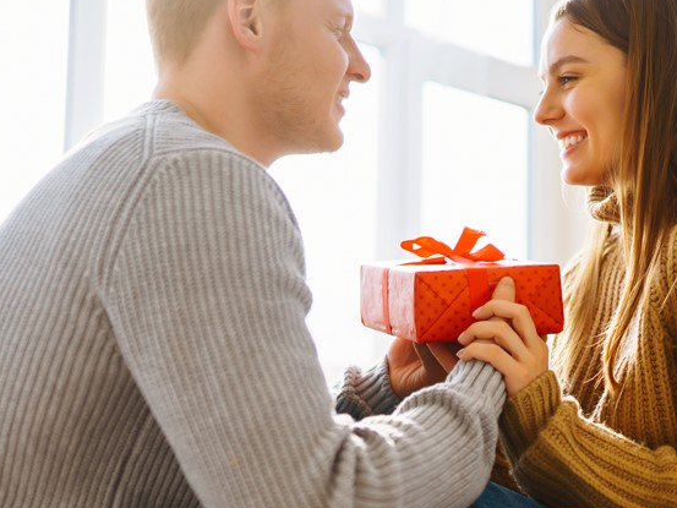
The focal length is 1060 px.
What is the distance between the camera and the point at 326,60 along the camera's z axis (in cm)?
112

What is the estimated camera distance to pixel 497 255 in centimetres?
113

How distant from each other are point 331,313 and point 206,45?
144cm

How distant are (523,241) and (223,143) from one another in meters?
2.30

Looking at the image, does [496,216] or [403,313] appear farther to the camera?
[496,216]

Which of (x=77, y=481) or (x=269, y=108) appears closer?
(x=77, y=481)

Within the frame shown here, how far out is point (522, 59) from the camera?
10.2 ft

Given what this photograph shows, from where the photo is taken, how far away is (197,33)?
1.07 meters

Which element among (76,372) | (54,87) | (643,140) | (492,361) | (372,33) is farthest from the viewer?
(372,33)

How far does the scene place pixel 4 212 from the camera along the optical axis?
77.2 inches

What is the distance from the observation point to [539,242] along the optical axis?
3.10 metres

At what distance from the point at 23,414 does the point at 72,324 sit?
0.26ft

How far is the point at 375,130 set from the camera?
2658 mm

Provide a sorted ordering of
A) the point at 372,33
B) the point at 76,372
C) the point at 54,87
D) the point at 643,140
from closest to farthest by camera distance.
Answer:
the point at 76,372 < the point at 643,140 < the point at 54,87 < the point at 372,33

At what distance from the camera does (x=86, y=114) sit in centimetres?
208

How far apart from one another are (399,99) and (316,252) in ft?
1.64

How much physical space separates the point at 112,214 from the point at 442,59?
2.10m

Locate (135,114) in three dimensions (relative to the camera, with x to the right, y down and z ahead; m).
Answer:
(-0.18, -0.12, 0.96)

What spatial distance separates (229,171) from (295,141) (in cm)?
34

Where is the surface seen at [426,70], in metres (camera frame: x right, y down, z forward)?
(0.23, -0.48, 2.77)

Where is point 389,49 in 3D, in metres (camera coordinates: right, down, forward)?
(0.13, -0.52, 2.70)

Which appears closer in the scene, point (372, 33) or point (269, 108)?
point (269, 108)

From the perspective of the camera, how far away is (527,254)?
3080 mm
